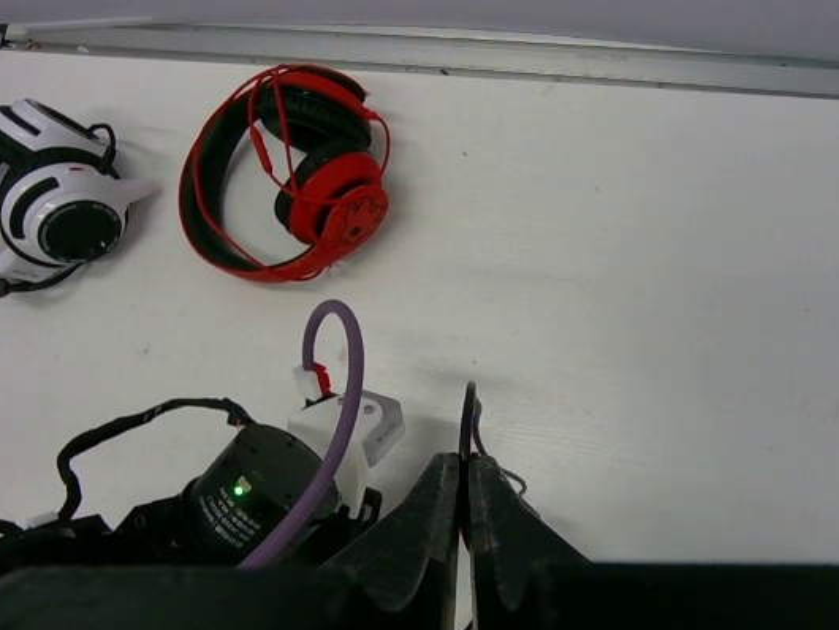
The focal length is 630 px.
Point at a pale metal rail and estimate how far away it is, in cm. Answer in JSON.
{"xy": [596, 67], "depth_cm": 51.2}
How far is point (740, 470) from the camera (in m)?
0.44
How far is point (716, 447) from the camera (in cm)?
44.5
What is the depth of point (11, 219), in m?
0.50
